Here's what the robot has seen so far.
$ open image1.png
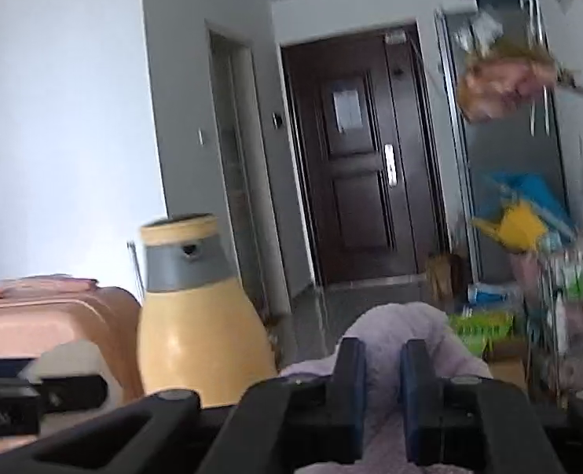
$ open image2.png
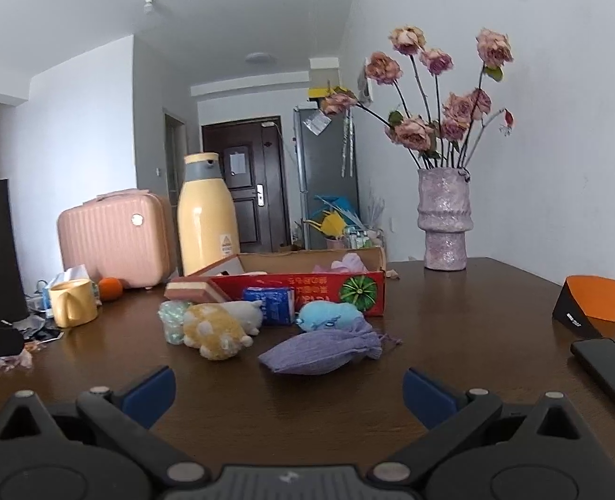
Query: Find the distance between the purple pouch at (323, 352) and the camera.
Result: Around 35 centimetres.
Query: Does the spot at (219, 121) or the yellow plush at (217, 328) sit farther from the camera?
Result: The spot at (219, 121) lies farther out.
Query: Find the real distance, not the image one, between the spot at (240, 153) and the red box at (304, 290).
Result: Approximately 480 centimetres.
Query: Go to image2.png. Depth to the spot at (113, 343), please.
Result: I'd say 47 centimetres.
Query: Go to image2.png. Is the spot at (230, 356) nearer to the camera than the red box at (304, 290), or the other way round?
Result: The spot at (230, 356), by the look of it.
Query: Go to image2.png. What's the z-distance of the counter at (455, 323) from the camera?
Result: I'd say 47 centimetres.
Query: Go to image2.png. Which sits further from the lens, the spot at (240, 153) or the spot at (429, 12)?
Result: The spot at (240, 153) is farther.
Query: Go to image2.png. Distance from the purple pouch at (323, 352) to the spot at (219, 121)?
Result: Just about 516 centimetres.
